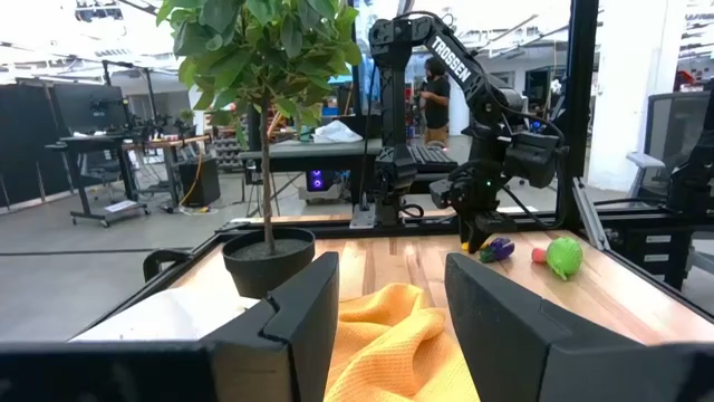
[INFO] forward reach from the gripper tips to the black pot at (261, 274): 30.3cm
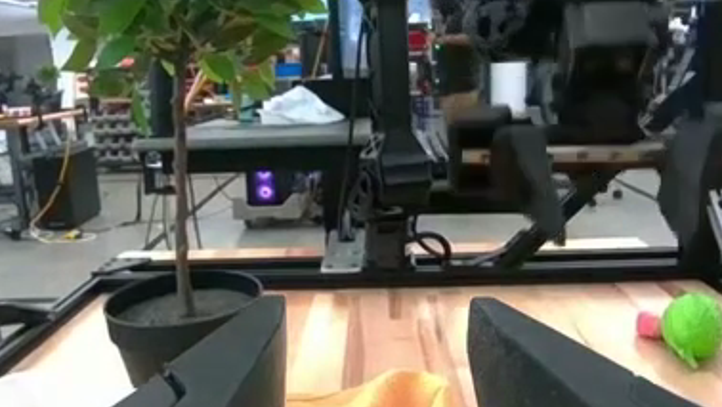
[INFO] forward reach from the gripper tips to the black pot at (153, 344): 30.4cm
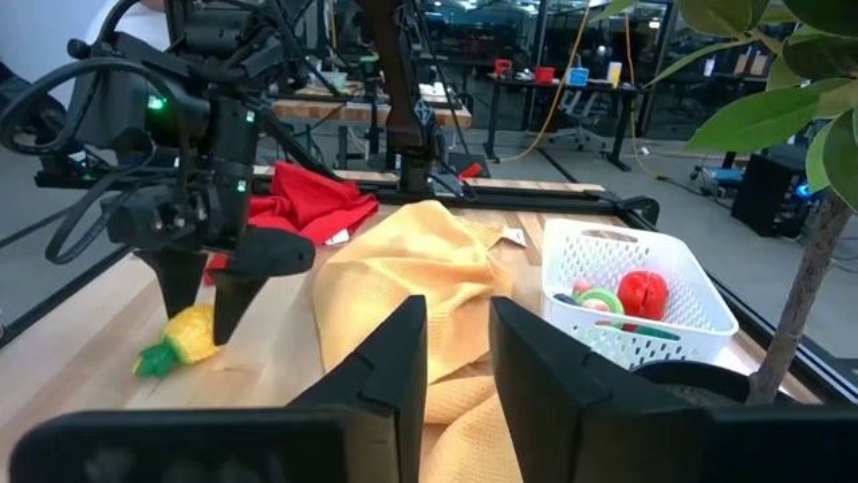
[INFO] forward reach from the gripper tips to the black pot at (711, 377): 12.2cm
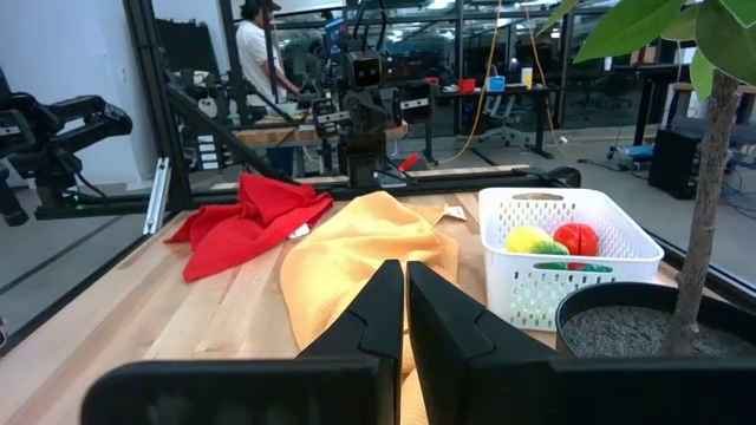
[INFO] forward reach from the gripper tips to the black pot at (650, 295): 12.0cm
